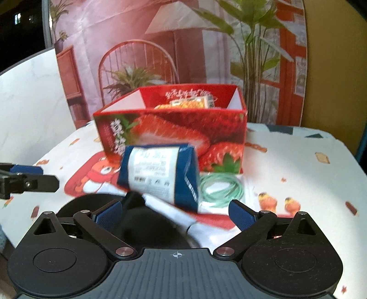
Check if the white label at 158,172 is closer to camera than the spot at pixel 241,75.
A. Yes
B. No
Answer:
A. Yes
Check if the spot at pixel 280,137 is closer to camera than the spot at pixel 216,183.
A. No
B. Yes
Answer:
A. No
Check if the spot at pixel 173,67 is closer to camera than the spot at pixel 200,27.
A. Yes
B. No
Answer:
B. No
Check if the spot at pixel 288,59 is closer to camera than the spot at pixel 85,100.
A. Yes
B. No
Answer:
A. Yes
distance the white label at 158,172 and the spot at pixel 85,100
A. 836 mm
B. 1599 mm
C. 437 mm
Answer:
A. 836 mm
